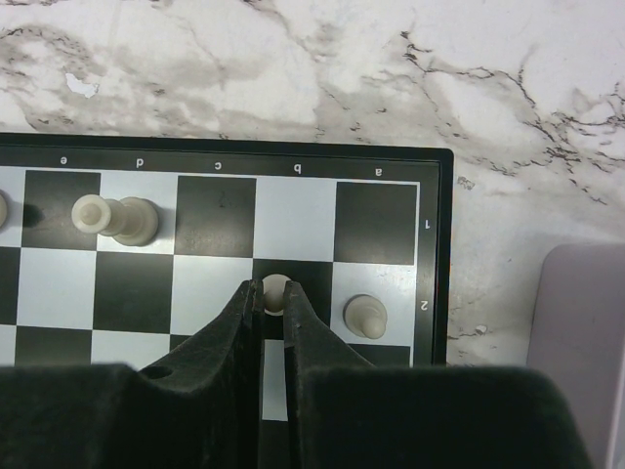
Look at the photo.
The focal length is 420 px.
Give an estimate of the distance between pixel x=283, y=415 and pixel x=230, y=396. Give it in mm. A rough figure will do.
~106 mm

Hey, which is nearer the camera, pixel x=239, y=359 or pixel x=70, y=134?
pixel x=239, y=359

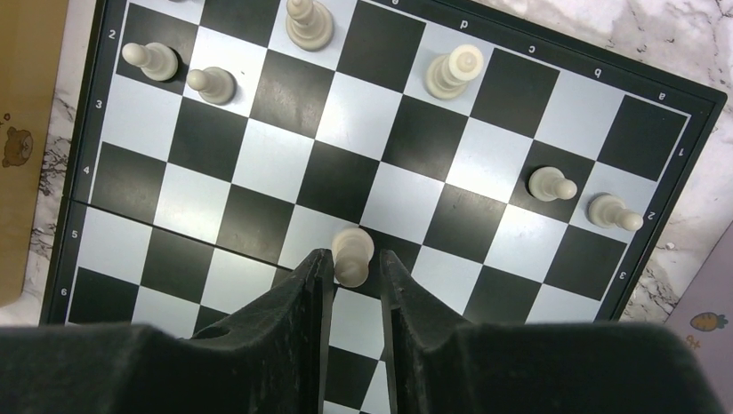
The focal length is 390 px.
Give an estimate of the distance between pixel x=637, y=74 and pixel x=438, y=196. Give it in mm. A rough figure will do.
~104 mm

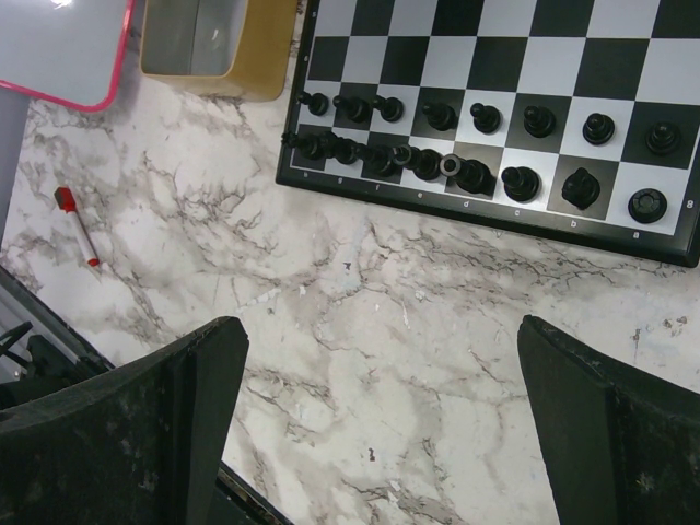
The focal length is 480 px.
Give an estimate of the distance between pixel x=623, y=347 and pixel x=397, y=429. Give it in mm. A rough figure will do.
~159 mm

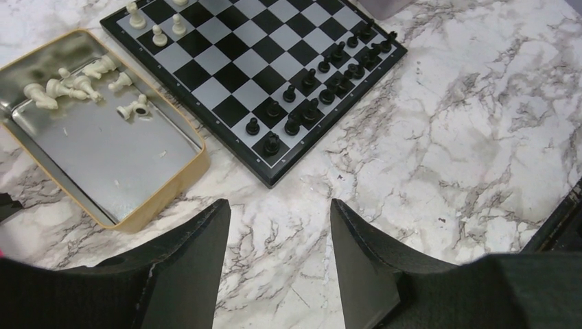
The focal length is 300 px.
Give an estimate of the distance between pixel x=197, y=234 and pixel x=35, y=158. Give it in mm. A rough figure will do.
~249 mm

